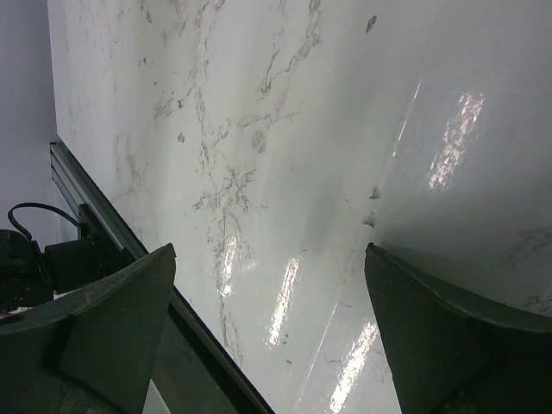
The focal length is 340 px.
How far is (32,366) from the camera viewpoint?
6.2cm

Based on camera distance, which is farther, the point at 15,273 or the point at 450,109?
the point at 15,273

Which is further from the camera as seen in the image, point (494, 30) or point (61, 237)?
point (61, 237)

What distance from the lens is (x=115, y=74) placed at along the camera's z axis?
343mm

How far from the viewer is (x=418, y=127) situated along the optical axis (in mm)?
128

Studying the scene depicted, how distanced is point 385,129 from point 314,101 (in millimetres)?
41

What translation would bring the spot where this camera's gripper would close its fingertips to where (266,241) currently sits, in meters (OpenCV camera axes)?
(-0.003, 0.000, 0.057)

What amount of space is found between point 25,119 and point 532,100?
28.17 inches

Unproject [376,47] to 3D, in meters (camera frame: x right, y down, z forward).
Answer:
(0.041, -0.065, 0.136)

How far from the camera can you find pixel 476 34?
110 mm

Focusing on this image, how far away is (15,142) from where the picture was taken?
590 millimetres

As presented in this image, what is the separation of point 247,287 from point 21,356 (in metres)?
0.174

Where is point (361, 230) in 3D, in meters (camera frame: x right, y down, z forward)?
(0.040, 0.010, 0.155)

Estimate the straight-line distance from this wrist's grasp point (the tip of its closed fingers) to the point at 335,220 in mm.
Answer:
38

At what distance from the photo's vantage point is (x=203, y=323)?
293 mm

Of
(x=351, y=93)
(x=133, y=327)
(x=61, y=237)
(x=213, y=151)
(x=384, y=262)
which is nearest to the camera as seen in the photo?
(x=133, y=327)

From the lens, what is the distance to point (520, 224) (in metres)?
0.109

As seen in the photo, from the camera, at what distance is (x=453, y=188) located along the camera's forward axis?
123 millimetres

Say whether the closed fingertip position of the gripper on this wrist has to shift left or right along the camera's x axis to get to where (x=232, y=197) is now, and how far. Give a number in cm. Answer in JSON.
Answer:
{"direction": "left", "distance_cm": 2.6}

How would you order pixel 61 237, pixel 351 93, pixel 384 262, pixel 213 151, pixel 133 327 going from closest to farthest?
pixel 133 327, pixel 384 262, pixel 351 93, pixel 213 151, pixel 61 237

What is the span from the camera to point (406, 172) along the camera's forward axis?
135 mm

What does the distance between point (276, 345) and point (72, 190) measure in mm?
484

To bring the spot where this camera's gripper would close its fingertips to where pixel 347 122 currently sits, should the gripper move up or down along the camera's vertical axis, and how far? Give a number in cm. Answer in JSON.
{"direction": "up", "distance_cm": 5.9}

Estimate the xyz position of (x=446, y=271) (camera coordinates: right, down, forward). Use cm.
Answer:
(6.6, 2.4, 12.9)

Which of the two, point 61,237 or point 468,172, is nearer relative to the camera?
point 468,172

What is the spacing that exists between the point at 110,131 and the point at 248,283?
26.4cm

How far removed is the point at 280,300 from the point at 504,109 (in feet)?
0.491
